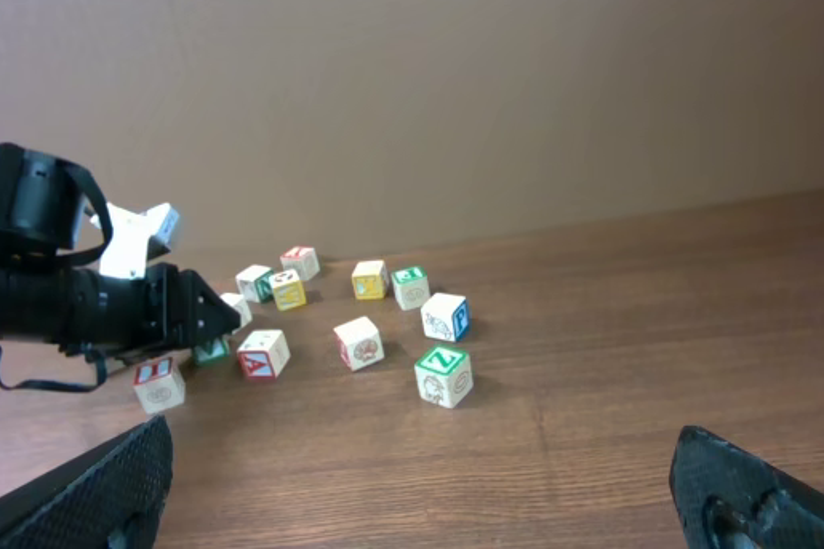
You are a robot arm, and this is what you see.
Question: Is the whitish cube near (159,386) within a radius of 30 centimeters around the gripper fingertips? Reply YES or NO.
Answer: NO

Question: Is the baseball cube near (444,370) within a radius of 50 centimeters around the gripper fingertips? Reply YES or NO.
Answer: YES

